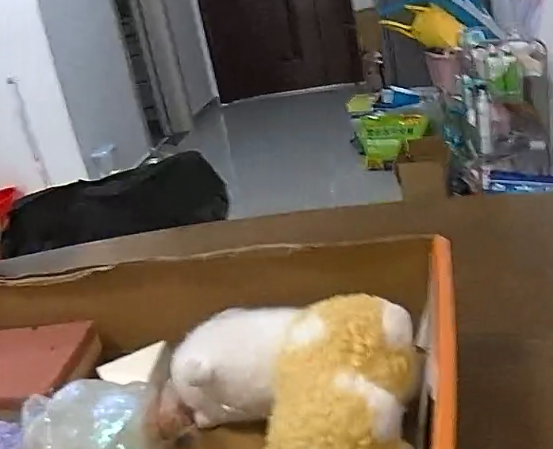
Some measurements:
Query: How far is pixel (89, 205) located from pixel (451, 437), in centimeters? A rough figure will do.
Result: Looks like 110 centimeters.
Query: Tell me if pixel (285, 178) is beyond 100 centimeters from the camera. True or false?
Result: true
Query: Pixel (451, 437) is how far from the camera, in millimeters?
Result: Looks like 158 millimeters.
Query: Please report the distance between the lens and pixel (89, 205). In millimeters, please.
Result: Roughly 1165 millimeters from the viewpoint.
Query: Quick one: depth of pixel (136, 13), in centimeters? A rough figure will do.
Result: Roughly 362 centimeters.
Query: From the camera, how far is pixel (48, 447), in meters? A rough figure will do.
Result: Close to 0.22 meters.
